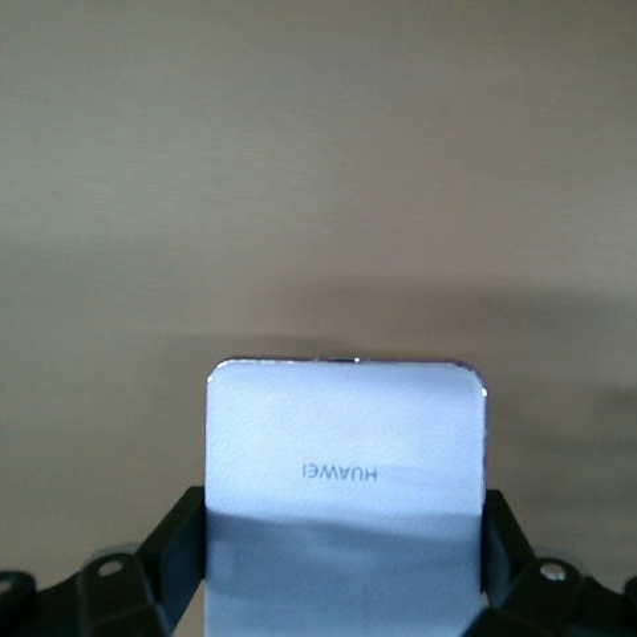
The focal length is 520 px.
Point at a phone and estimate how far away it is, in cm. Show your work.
Pixel: (344, 481)
Endpoints: (205, 497), (483, 499)
Size in the image = sqrt((483 - 205)^2 + (499 - 497)^2) = 278 px
True size: about 7.2 cm
Distance = focal length * true size / size in the image = 520 * 7.2 / 278 = 13.5 cm
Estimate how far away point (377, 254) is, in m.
0.20
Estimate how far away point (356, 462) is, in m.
0.13
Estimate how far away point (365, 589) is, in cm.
13.2
